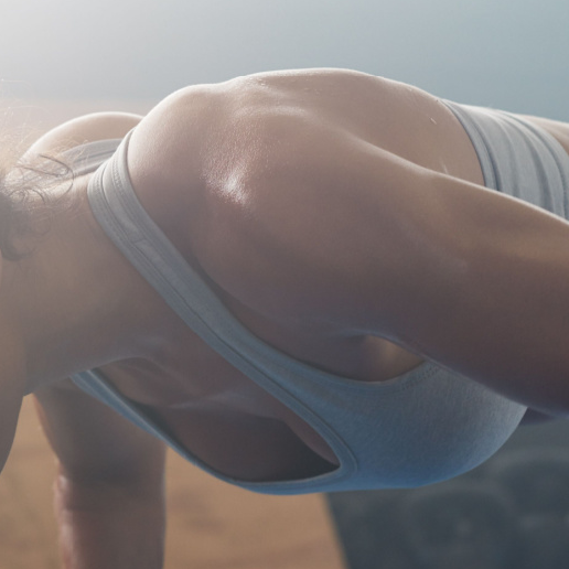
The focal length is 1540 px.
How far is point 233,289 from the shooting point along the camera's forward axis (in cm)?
107

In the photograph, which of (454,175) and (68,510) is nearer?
(454,175)

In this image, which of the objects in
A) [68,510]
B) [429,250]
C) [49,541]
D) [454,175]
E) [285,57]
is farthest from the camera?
[285,57]

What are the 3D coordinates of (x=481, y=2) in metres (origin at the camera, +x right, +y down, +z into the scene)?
(0.59, -0.85, 4.69)

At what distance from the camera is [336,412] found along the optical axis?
3.86ft

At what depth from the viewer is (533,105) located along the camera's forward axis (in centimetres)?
472

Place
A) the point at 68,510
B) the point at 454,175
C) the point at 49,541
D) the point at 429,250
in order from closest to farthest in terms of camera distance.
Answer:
the point at 429,250 < the point at 454,175 < the point at 68,510 < the point at 49,541

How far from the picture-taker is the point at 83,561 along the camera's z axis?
153cm

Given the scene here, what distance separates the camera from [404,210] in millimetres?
982

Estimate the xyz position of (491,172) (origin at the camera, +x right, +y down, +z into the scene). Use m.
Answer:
(0.16, -0.09, 1.22)

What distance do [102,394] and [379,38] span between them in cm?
331

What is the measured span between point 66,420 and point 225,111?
20.5 inches

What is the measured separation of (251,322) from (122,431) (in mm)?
428

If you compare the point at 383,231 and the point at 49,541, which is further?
the point at 49,541

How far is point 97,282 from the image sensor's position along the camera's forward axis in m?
1.18

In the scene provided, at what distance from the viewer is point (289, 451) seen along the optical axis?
1348mm

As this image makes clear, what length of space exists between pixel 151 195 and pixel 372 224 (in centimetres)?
21

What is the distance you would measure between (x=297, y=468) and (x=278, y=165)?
412 millimetres

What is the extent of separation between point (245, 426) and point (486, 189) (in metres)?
0.41

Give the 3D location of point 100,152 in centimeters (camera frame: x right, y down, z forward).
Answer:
(-16, -11, 131)

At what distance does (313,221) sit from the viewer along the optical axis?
3.25 ft

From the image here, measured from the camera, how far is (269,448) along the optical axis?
53.4 inches

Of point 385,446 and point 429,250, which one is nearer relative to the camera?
point 429,250
